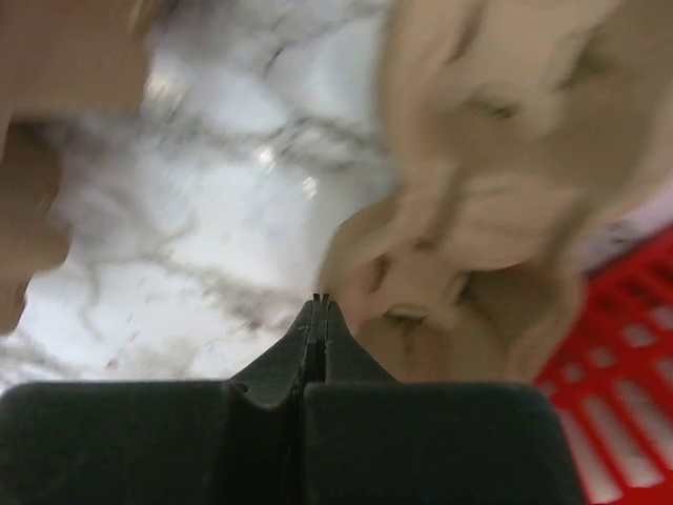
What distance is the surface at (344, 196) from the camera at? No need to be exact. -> ~20 cm
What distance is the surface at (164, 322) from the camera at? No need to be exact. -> ~24 cm
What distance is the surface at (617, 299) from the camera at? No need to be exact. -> ~21 cm
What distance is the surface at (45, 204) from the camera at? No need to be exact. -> ~17 cm
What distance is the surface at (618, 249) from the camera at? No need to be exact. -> ~23 cm
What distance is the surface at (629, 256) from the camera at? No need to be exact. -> ~22 cm
